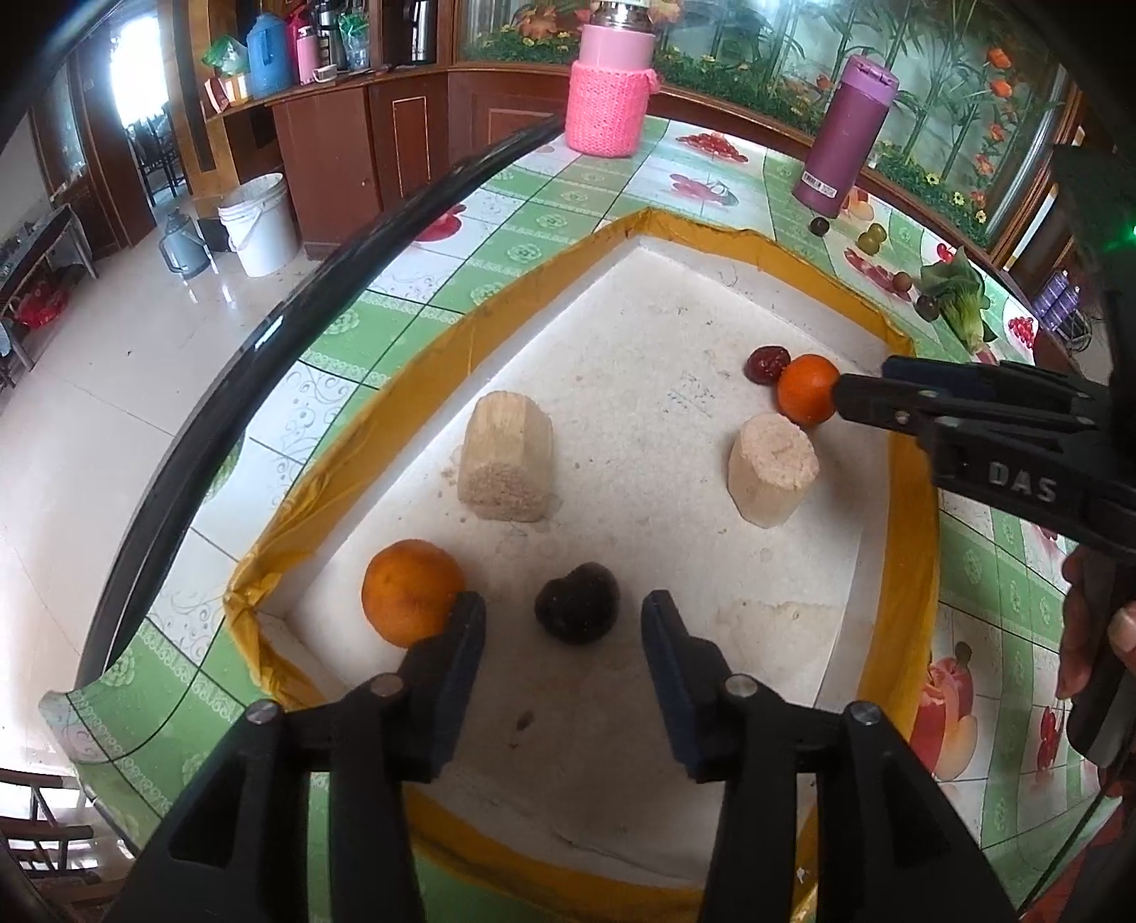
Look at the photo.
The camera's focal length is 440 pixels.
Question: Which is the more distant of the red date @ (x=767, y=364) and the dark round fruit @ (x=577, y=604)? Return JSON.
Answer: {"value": "red date"}

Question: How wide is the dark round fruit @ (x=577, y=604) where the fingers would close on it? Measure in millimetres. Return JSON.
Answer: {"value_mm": 26}

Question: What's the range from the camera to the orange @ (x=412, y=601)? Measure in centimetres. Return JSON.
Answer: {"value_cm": 11.1}

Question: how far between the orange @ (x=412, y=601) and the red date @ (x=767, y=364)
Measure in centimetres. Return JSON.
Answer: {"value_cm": 18.8}

